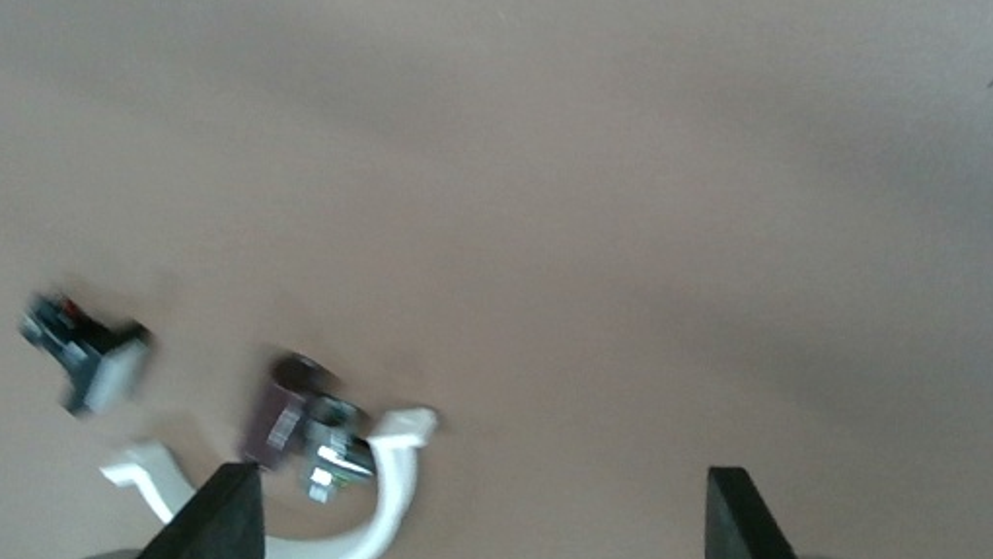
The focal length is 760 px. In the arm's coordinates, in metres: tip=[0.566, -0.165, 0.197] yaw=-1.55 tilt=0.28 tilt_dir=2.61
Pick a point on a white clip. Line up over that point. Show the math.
White clip: pixel (390, 495)
Going straight down, the gripper lands at: (572, 219)
Gap right in the picture ≈ -0.095 m
Gap up in the picture ≈ -0.152 m
Picture right, in the arm's axes = (cos(yaw), sin(yaw)) = (cos(-1.55), sin(-1.55)) = (0.021, -1.000)
Picture up, in the arm's axes = (-sin(yaw), cos(yaw)) = (1.000, 0.021)
Move = gap right × picture right + gap up × picture up = -0.095 × (0.021, -1.000) + (-0.152) × (1.000, 0.021) = (-0.154, 0.092) m
Goal = tip + move = (0.566, -0.165) + (-0.154, 0.092) = (0.412, -0.073) m
Distance to move = √((-0.154)² + 0.092²) = 0.179 m
Lined up before moving (within 0.02 m)? 0.179 ≥ 0.02, so no
